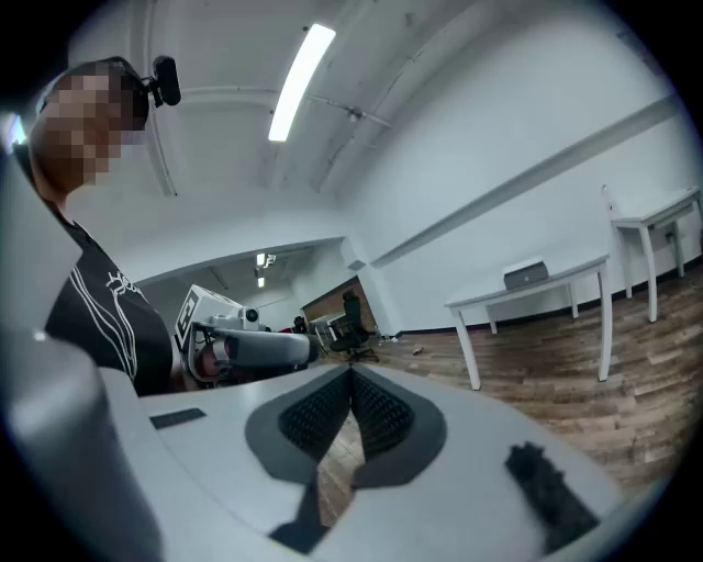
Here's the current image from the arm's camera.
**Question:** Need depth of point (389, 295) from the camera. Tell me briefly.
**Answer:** Estimated at 9.9 feet.

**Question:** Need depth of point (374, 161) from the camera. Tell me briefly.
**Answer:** Estimated at 7.4 feet.

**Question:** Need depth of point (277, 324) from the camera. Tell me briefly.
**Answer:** Estimated at 19.4 feet.

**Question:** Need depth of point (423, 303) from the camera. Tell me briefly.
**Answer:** Estimated at 8.1 feet.

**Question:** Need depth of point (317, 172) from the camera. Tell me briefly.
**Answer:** Estimated at 8.8 feet.

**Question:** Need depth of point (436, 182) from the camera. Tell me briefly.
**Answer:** Estimated at 5.4 feet.

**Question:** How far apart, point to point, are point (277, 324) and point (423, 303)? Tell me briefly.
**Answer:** Estimated: 17.8 feet.

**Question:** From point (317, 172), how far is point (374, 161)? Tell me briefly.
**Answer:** Roughly 3.5 feet.

